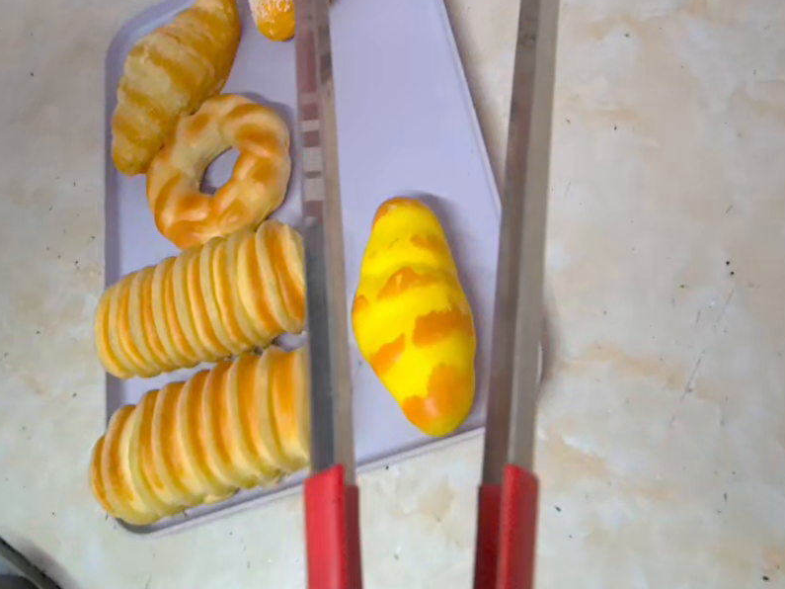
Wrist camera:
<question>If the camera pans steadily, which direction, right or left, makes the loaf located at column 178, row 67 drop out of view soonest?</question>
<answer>right</answer>
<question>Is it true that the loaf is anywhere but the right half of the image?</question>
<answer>yes</answer>
